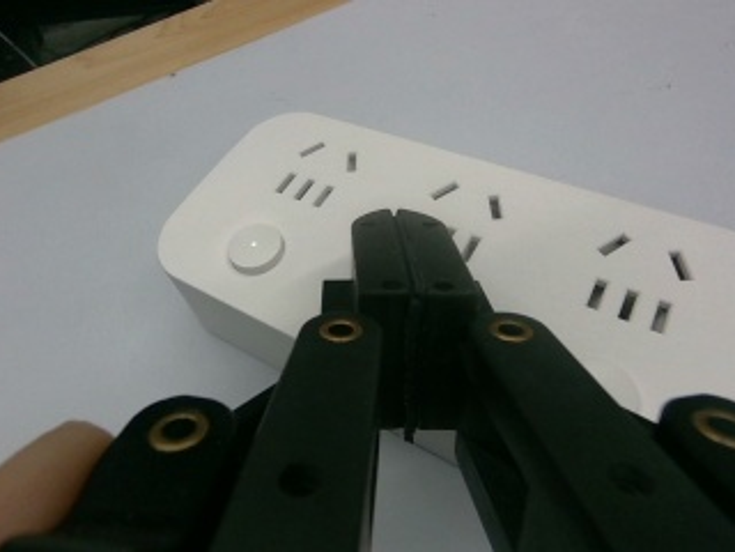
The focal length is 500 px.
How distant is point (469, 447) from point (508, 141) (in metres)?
0.13

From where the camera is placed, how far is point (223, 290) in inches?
4.94

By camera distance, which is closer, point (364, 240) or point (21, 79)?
point (364, 240)

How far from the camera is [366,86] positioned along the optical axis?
21.3 cm

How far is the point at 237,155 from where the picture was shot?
0.15m

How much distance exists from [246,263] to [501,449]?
0.260 feet

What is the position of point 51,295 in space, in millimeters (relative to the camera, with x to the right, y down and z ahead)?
(-112, 7, 173)

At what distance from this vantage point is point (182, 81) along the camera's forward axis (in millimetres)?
238

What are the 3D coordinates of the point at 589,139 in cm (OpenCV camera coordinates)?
(7.8, -4.8, 17.7)

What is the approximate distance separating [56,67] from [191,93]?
0.14 m

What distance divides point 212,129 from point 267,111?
2.5 centimetres

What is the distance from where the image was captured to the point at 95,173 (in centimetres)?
20.8

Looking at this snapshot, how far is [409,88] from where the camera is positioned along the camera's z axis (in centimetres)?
20.8

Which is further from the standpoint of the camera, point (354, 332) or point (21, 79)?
point (21, 79)

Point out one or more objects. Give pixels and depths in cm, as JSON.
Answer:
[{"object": "round power button", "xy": [253, 247], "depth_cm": 13.0}]

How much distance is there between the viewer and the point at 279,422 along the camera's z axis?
59mm

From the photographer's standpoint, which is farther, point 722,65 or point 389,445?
point 722,65

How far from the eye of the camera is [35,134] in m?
0.23
